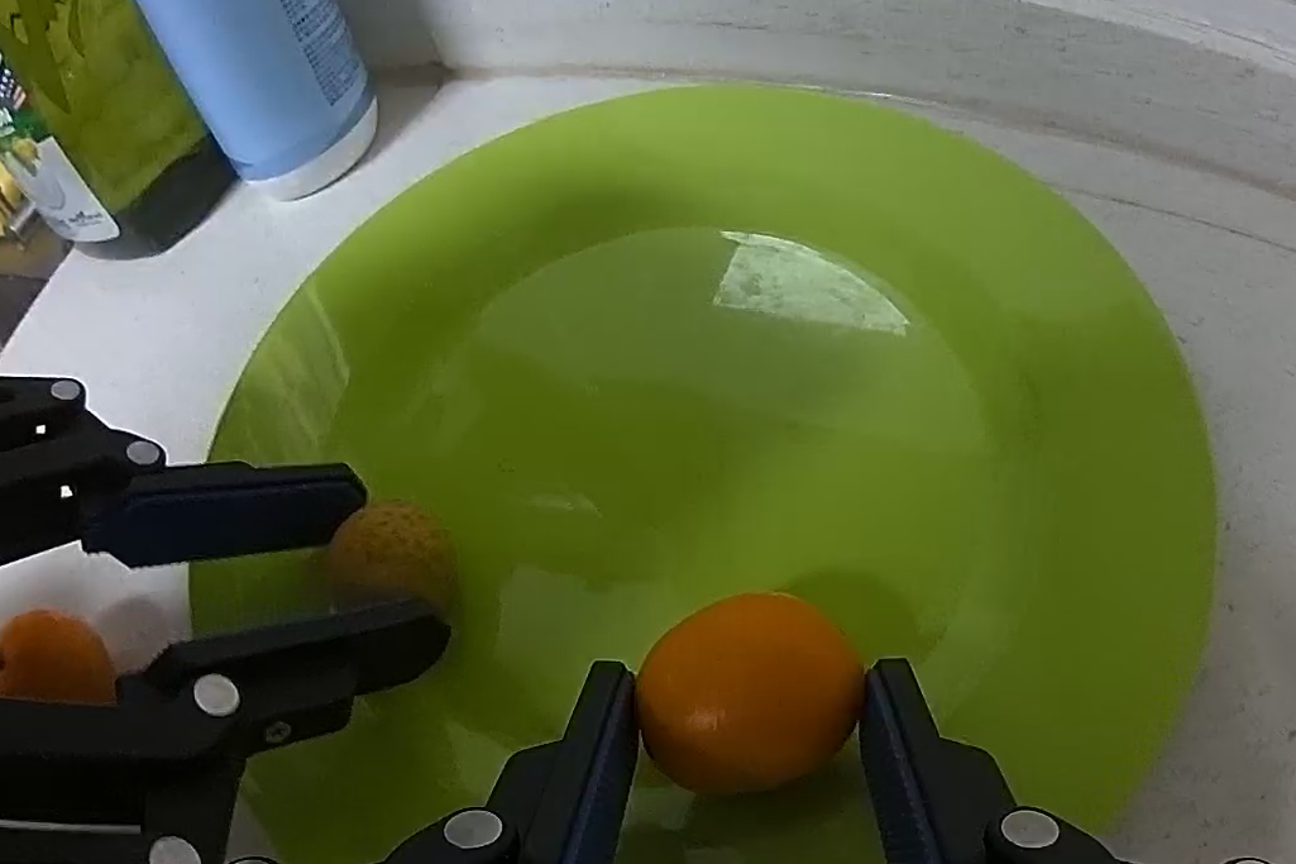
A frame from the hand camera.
The estimated depth of the plate from the camera is 6.5 in.
The estimated depth of the orange from the camera is 4.3 in.
The estimated depth of the blue-and-white pump bottle from the camera is 6.5 in.
The width across the orange works out to 1.4 in.
As the crow flies, the blue-and-white pump bottle near (239,8) to the orange near (751,691) is 9.2 in.
